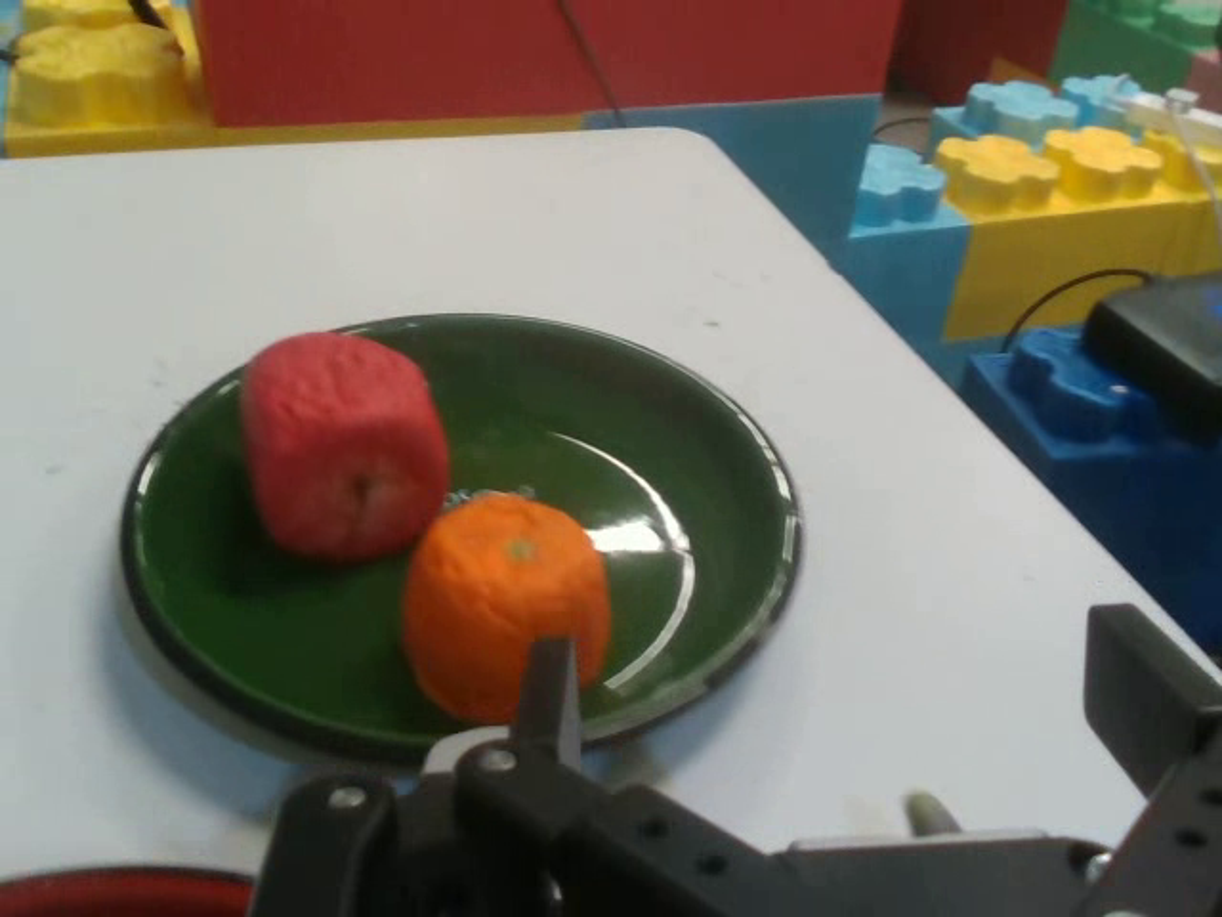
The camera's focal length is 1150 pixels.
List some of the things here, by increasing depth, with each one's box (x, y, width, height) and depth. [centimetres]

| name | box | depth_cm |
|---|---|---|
| orange fruit | [403, 493, 208, 231] | 33.9 |
| red fruit | [241, 332, 208, 230] | 37.4 |
| green plate | [120, 315, 680, 445] | 43.1 |
| red toy block | [193, 0, 412, 126] | 86.3 |
| yellow toy block | [4, 8, 578, 151] | 89.3 |
| black electronic device | [1083, 273, 139, 168] | 93.3 |
| blue toy block | [962, 331, 260, 320] | 94.1 |
| red toy block | [569, 0, 332, 107] | 97.5 |
| blue toy block | [584, 94, 296, 164] | 109.6 |
| blue toy block | [832, 143, 138, 203] | 122.5 |
| yellow toy block | [936, 128, 263, 212] | 131.9 |
| blue toy block | [928, 80, 151, 79] | 143.3 |
| blue toy block | [1060, 75, 82, 64] | 148.4 |
| red toy block | [892, 0, 175, 105] | 246.4 |

